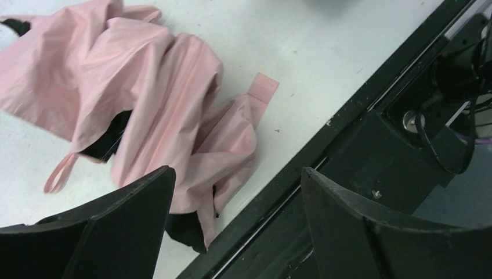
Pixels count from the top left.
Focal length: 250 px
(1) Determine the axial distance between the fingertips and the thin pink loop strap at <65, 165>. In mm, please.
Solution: Approximately 87 mm.
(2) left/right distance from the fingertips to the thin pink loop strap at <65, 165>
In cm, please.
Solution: Left: 21.6 cm.
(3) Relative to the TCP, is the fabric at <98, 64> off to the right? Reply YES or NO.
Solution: NO.
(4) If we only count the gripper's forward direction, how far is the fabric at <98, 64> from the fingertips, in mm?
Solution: Approximately 82 mm.
